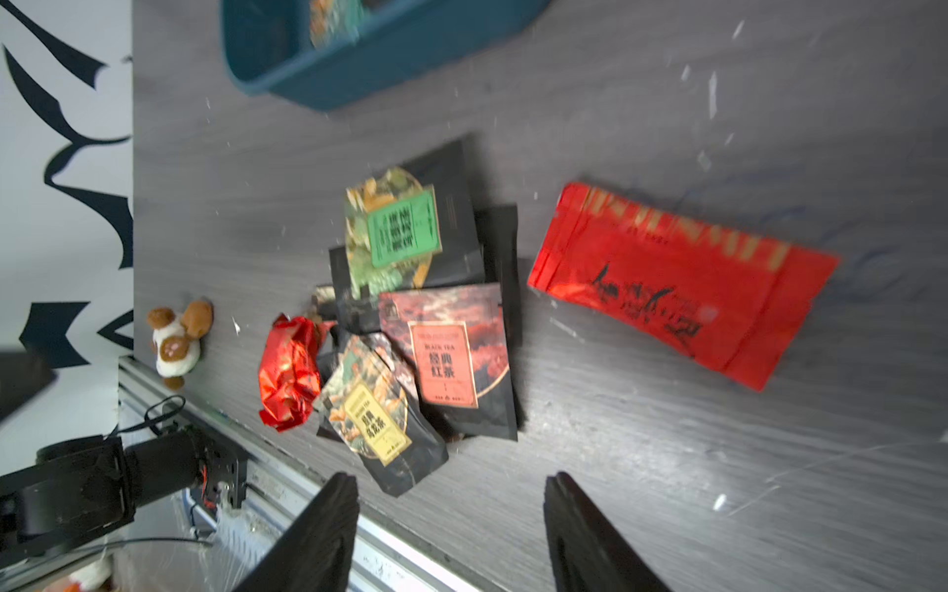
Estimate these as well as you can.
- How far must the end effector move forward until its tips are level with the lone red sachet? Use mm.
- approximately 69 mm
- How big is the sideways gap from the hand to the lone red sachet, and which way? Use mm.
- 93 mm right
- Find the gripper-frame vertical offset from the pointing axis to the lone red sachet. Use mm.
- 27 mm up
